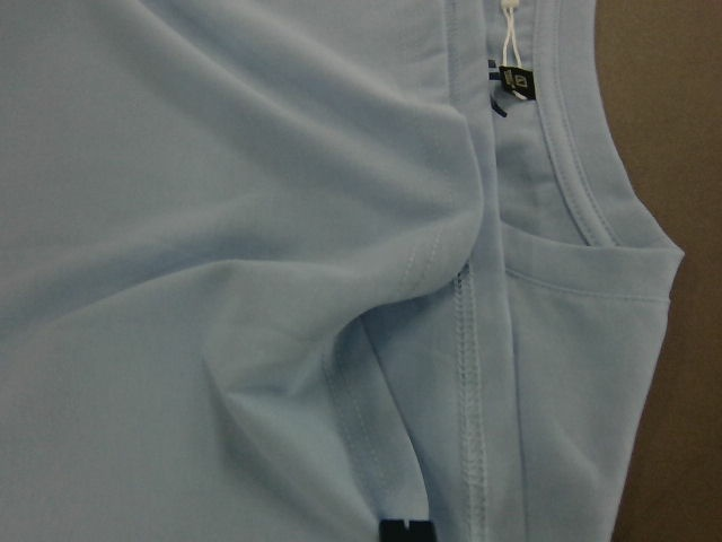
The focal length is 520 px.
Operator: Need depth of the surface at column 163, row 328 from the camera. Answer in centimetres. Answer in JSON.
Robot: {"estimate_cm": 21.4}
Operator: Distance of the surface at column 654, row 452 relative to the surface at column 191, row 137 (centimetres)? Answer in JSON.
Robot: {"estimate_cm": 22.7}
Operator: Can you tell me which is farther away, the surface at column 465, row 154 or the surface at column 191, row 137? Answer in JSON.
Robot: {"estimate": "surface at column 191, row 137"}
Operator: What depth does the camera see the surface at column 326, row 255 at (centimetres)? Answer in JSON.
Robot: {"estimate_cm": 21.0}
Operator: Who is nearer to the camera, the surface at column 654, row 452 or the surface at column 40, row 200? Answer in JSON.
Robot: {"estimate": "surface at column 654, row 452"}
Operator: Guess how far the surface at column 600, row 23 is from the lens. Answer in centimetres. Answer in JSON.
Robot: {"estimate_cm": 22.6}
